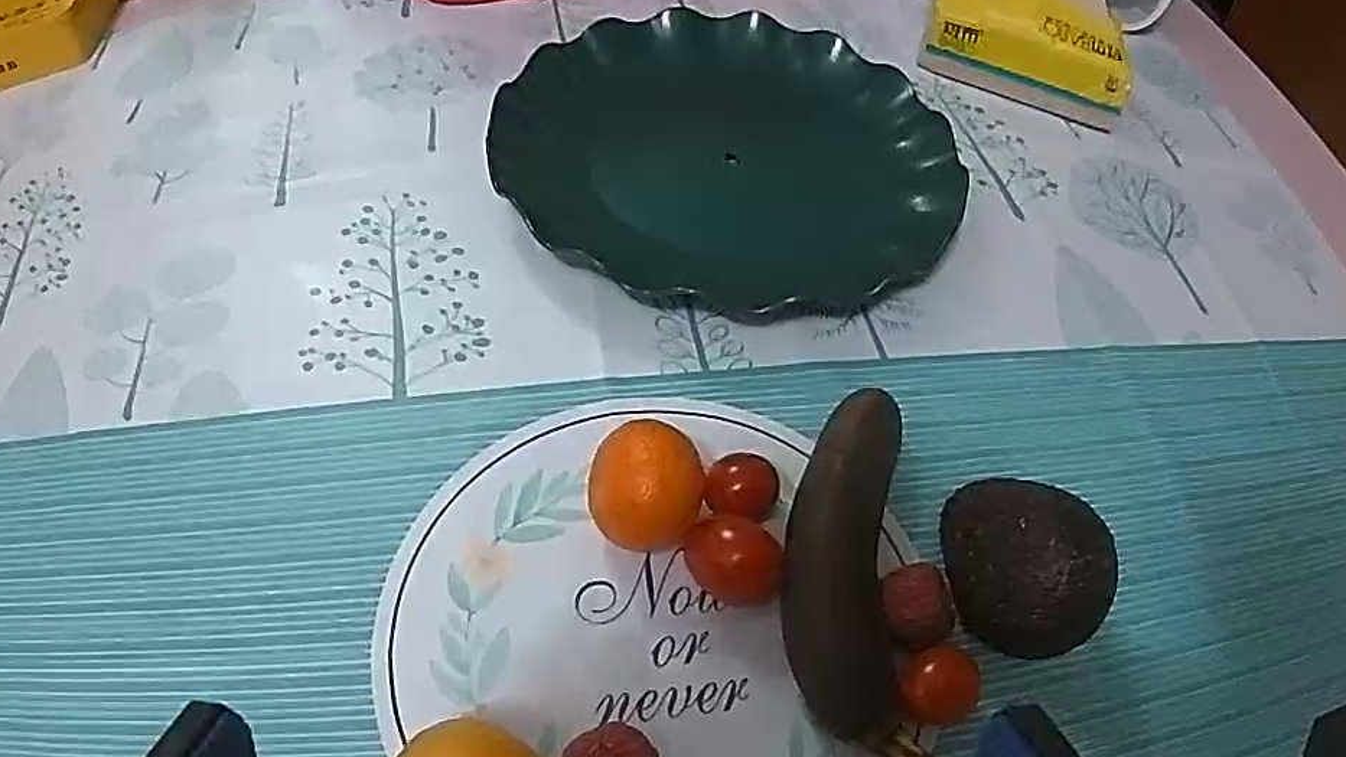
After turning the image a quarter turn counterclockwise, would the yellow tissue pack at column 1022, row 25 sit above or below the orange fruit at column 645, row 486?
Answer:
Above.
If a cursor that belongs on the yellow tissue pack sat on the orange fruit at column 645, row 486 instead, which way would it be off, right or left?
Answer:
Left.
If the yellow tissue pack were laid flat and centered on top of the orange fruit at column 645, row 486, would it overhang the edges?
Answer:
Yes.
